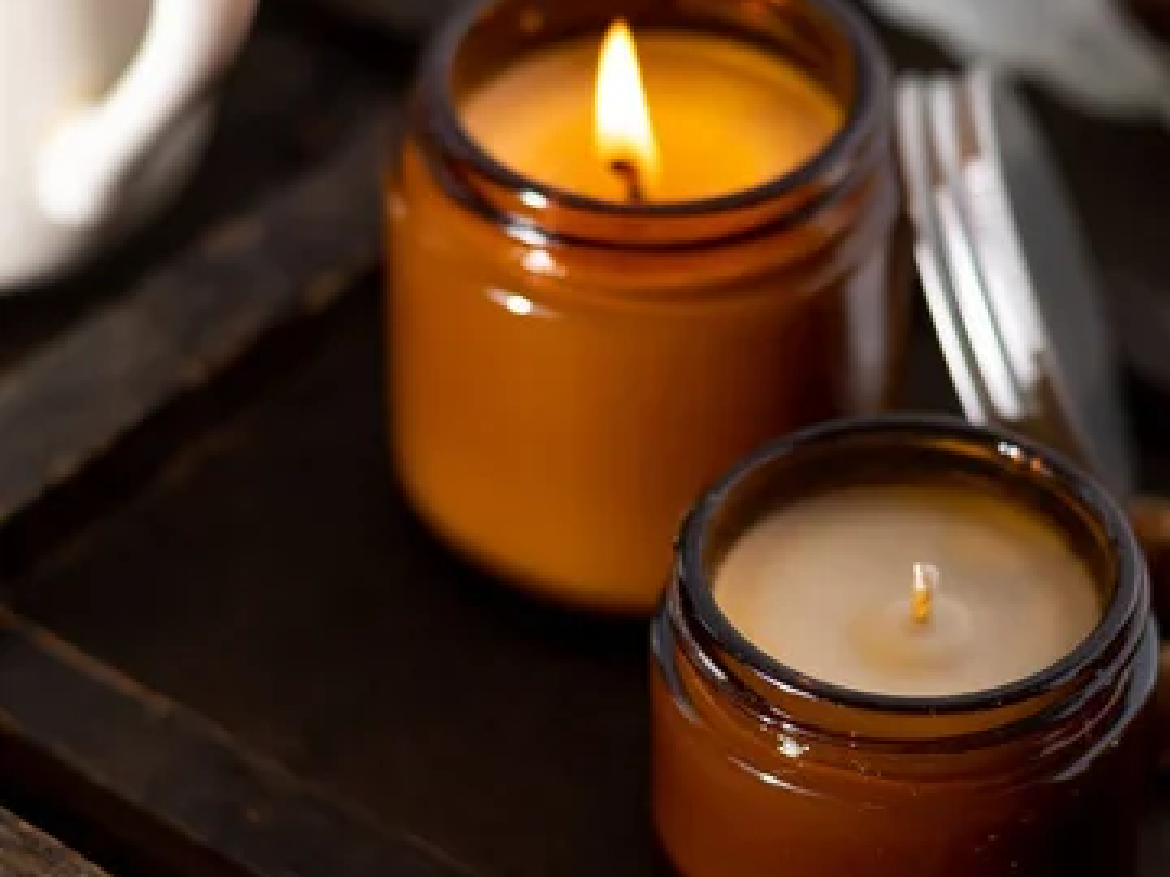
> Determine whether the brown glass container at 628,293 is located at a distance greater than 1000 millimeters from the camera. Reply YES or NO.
NO.
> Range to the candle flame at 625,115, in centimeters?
It's about 65.5 centimeters away.
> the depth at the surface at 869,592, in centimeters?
I'd estimate 61.4 centimeters.
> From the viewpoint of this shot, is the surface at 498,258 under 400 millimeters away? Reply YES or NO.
NO.
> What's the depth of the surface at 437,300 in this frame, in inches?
Roughly 25.6 inches.
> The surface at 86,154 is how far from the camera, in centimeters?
About 68.1 centimeters.
